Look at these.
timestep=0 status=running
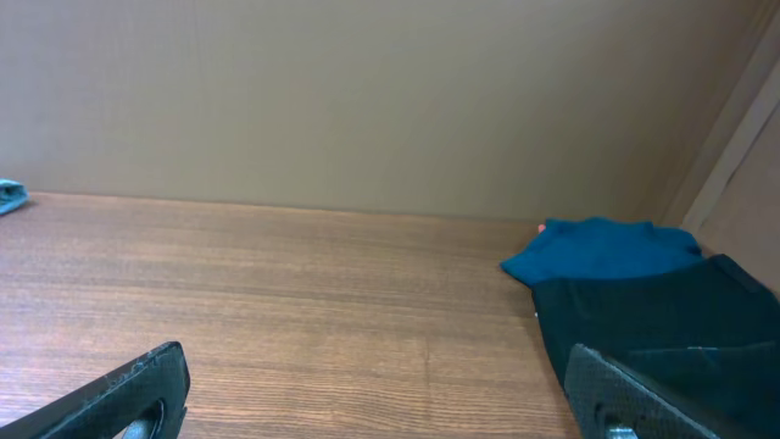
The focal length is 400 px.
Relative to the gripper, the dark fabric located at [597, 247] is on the right.
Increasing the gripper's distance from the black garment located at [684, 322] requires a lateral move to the left.
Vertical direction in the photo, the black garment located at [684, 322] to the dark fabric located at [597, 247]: up.
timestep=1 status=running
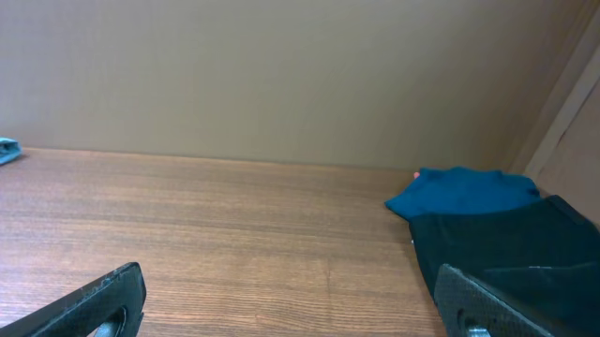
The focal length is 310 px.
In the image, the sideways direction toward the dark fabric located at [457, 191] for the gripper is right.
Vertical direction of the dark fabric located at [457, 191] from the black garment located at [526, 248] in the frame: up
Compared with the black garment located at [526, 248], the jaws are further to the left in the image.
